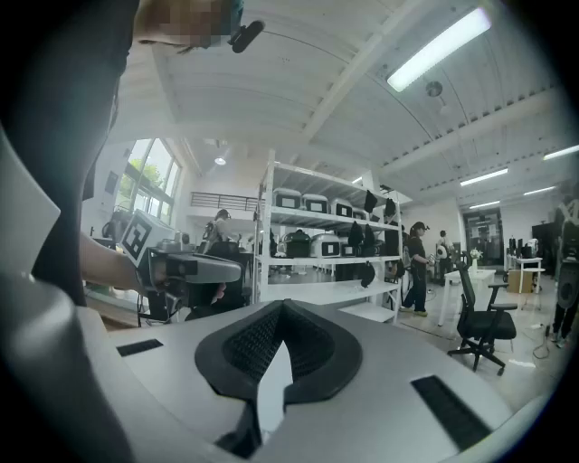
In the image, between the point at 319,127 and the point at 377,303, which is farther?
the point at 377,303

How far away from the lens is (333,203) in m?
1.408

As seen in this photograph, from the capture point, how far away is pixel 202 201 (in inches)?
217.09

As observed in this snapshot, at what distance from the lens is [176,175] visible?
15.067 feet

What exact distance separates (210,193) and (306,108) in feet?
18.737

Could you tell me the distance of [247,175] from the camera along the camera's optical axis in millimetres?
5800

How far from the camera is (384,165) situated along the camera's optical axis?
231.1 cm

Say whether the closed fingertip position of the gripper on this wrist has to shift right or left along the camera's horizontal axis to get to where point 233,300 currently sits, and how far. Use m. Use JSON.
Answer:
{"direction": "left", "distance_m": 0.521}

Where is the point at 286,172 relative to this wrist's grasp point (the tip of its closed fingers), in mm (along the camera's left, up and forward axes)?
(17, 631, 1117)

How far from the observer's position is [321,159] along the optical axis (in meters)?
2.061

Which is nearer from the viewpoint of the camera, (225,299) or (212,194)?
(225,299)

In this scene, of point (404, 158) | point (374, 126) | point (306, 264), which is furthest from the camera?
point (404, 158)

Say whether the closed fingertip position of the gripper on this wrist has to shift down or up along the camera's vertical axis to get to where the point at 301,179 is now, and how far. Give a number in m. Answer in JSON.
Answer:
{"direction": "up", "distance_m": 0.607}

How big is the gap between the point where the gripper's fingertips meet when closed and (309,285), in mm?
1681

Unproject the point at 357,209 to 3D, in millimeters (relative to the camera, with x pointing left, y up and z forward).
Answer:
(-897, 317, 1661)

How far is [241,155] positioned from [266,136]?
147.87 inches

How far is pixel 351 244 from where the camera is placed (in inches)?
52.06

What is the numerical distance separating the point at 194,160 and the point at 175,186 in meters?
1.370

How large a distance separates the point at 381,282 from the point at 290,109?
9.070ft

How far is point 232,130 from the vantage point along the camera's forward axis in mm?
1607

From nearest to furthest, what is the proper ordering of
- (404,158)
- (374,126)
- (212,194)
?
(374,126)
(404,158)
(212,194)

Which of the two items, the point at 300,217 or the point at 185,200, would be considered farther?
the point at 185,200

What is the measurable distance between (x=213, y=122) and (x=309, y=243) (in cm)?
209.8

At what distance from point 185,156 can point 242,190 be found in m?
2.884

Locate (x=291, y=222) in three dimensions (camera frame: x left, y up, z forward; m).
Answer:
(-0.032, 0.128, 1.495)

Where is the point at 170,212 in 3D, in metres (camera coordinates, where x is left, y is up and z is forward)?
(4.743, 0.871, 4.473)

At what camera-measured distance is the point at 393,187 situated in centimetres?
270.9
